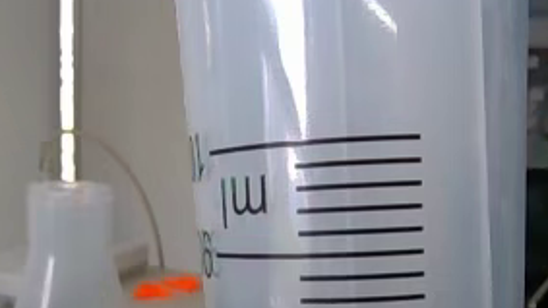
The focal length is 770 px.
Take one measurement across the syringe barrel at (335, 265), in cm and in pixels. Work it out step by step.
Real size ≈ 3.3 cm
Edges: (204, 265), (521, 265)
Size in pixels = 521 − 204 = 317 px
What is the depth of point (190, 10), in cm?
8.2
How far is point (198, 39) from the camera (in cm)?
8.1
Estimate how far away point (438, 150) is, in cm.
7.2
